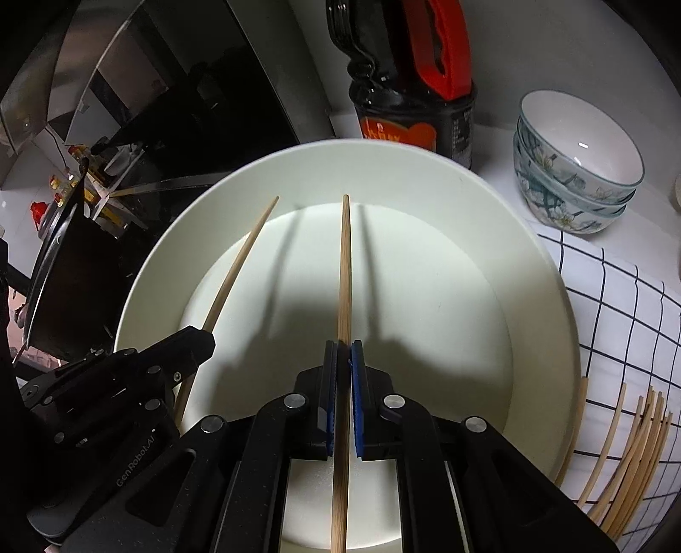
I want to know how far pixel x=217, y=424 is from the camera. [centimetres] Leave out the unit. 6.1
Give the 3D distance separating pixel x=284, y=259 and pixel x=227, y=101. [centimetres] Leave out the unit. 18.7
Range to pixel x=227, y=101? [centimetres] Leave out the unit. 20.1
